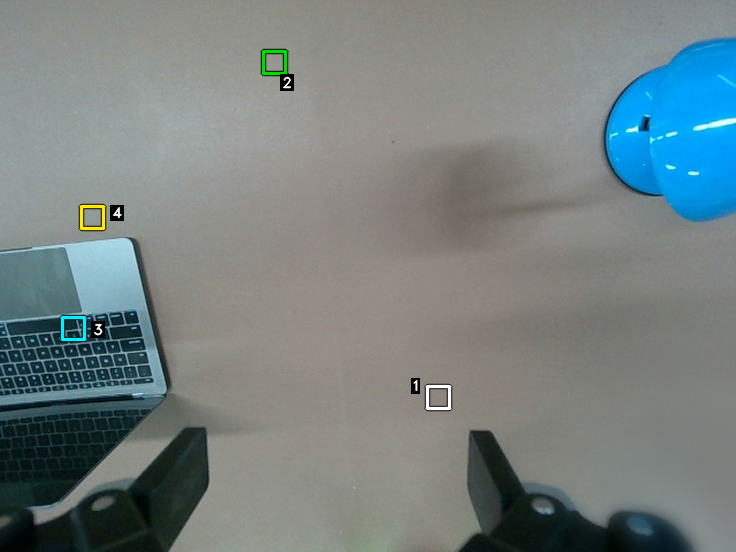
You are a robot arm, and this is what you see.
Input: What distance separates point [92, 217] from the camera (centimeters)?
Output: 54.2 centimeters
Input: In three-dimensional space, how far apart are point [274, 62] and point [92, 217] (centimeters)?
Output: 29.1 centimeters
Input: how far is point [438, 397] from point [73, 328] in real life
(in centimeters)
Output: 48.3 centimeters
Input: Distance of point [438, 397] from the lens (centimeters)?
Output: 58.8 centimeters
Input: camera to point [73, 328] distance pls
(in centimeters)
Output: 56.9 centimeters
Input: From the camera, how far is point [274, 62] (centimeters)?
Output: 49.8 centimeters
